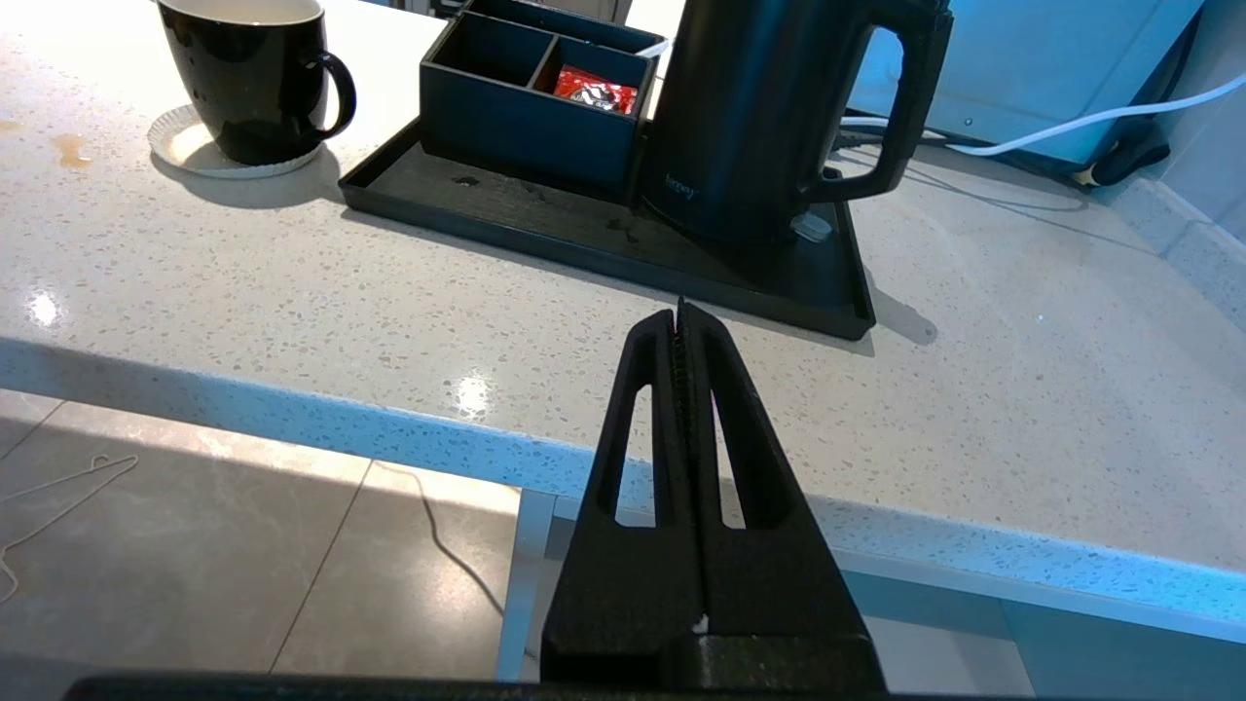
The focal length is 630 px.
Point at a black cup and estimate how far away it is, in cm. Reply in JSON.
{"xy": [249, 79], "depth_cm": 37.5}
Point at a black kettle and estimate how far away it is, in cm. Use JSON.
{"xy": [750, 117], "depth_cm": 40.6}
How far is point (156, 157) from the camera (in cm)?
38.8
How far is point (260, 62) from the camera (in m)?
0.37
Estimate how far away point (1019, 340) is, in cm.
42.6
